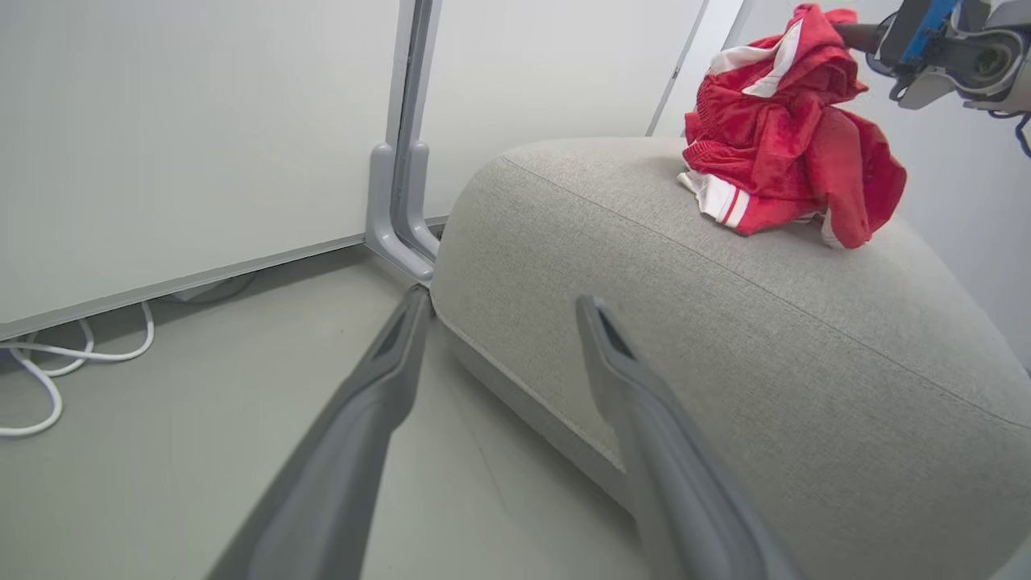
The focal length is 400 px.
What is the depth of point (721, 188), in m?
0.36
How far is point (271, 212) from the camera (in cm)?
55.6
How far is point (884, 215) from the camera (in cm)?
34.7
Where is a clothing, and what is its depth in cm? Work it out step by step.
Position in the image: (773, 137)
Edge pixels: (695, 107), (884, 134)
Size in the image = √((884 - 695)² + (134 - 107)²) = 191 px
Real size ≈ 16.4 cm
Depth = focal length × real size / size in the image = 400 × 16.4 / 191 = 34.3 cm
